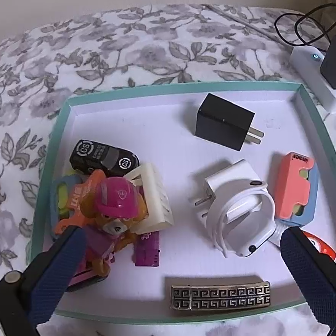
Give me the width of the black square plug at column 224, row 122, please.
Answer:
4.2 centimeters
Who's farther from the camera here, the white power strip at column 319, row 86 or the pink helmet at column 112, row 209?
Answer:
the white power strip
